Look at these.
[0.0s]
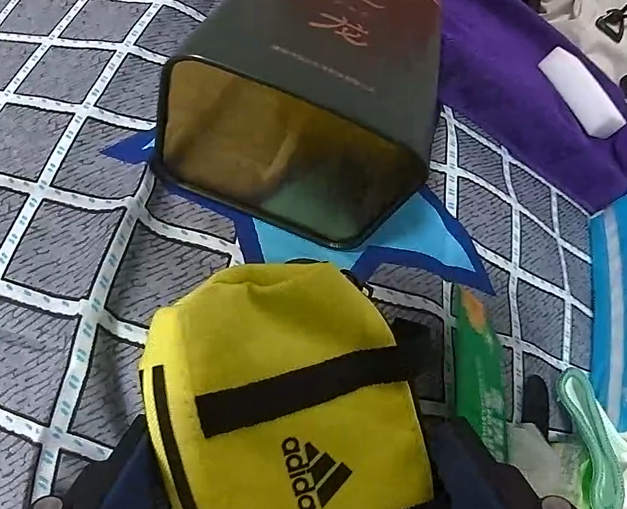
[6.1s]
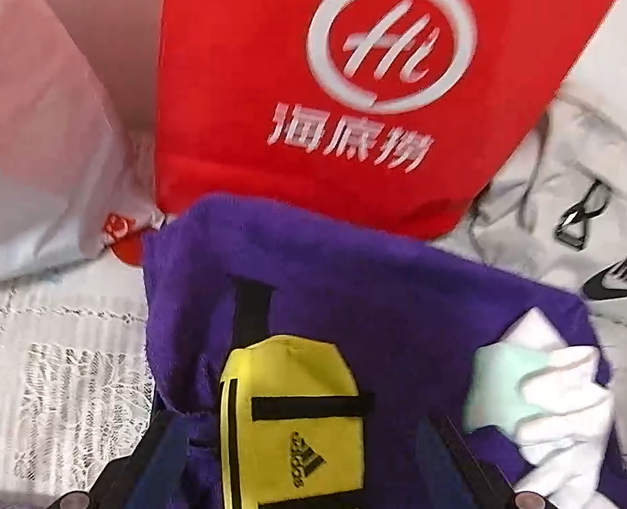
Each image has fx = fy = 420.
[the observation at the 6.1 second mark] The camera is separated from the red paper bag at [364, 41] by 19.0 centimeters.
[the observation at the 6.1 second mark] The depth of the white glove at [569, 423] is 21.8 centimeters.
